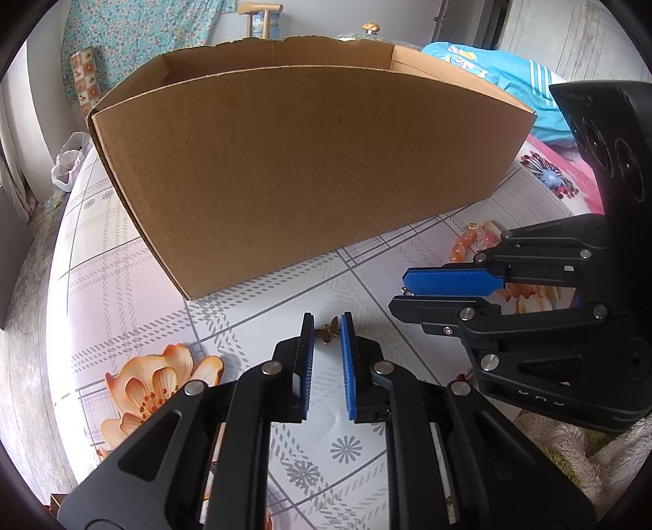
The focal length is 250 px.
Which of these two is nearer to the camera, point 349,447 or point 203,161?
point 203,161

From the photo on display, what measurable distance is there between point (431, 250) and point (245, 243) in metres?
0.128

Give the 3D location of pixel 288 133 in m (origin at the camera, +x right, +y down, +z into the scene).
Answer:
(-0.014, -0.043, 0.077)

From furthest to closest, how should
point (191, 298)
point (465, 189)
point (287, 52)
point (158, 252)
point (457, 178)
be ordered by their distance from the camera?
point (287, 52) → point (465, 189) → point (457, 178) → point (191, 298) → point (158, 252)

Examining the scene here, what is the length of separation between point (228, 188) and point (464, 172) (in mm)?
158

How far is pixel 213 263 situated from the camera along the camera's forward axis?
0.114 meters

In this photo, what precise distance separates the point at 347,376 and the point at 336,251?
3.70 inches

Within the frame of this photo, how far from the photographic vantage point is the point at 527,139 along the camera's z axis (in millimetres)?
359

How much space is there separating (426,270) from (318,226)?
0.195ft

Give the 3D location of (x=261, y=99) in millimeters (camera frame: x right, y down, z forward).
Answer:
(-20, -48, 63)

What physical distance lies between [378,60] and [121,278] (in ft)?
1.218

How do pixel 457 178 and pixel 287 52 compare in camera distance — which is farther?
pixel 287 52

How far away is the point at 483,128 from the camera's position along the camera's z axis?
119 millimetres

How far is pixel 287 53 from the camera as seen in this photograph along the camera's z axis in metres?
0.206

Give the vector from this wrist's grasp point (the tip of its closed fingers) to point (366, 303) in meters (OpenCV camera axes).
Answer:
(0.022, -0.009, 0.012)

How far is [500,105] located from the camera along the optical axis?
10.5 centimetres

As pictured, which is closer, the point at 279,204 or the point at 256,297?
the point at 279,204

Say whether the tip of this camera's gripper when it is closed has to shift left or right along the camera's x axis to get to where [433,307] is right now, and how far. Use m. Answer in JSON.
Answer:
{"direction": "right", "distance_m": 0.048}

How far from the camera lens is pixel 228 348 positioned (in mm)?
117

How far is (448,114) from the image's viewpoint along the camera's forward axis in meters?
0.099

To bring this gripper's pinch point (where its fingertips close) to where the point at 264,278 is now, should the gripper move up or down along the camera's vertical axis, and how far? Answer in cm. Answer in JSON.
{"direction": "up", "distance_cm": 2.4}

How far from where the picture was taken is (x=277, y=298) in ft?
0.451

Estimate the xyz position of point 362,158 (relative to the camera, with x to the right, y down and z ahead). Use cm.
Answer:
(1.5, -4.4, 10.3)

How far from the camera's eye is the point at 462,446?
44 millimetres

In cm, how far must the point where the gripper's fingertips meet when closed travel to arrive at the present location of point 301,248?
4.4

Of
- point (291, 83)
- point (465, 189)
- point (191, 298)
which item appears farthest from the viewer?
point (465, 189)

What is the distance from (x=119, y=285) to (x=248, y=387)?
0.429ft
